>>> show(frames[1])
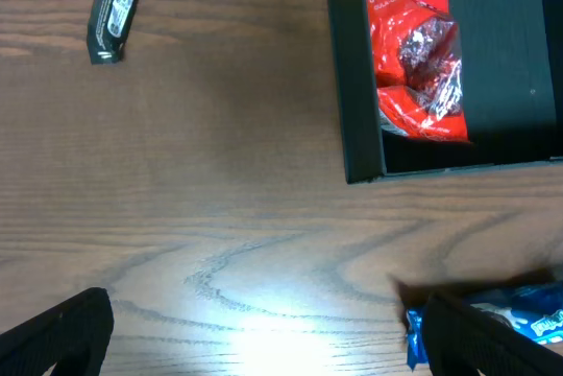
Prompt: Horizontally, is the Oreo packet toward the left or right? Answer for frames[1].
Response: Left.

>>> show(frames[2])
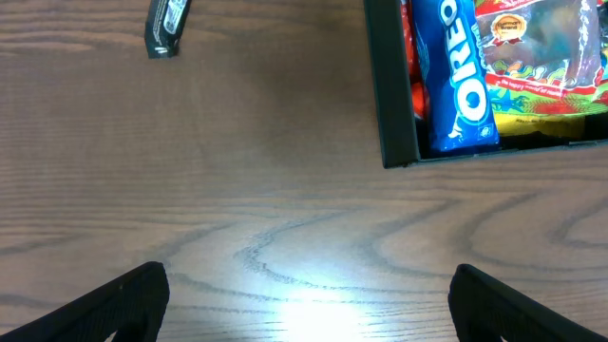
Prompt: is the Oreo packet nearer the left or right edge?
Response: Right.

